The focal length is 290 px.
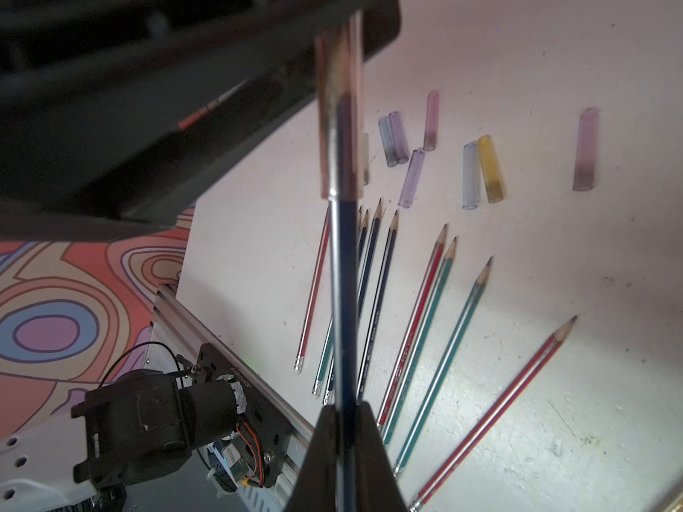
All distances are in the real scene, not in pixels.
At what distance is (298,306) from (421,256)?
0.154m

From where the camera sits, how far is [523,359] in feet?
0.629

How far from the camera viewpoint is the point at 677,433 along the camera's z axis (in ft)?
0.480

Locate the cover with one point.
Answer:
(340, 111)

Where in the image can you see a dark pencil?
(343, 288)

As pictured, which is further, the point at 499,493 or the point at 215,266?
the point at 215,266

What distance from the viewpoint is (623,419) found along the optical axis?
15.9 cm

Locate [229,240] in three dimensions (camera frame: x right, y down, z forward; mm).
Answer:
(-167, -22, 433)

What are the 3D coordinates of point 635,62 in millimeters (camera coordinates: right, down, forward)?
(186, -114, 176)

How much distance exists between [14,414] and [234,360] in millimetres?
405

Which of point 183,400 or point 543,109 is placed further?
point 183,400

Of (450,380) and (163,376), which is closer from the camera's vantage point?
(450,380)

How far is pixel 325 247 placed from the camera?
314 millimetres

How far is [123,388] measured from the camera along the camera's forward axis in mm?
286

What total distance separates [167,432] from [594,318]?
0.361 meters

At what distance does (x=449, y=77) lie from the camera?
0.825 ft

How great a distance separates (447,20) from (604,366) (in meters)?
0.286

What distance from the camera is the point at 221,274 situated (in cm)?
43.3

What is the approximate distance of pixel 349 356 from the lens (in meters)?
0.083
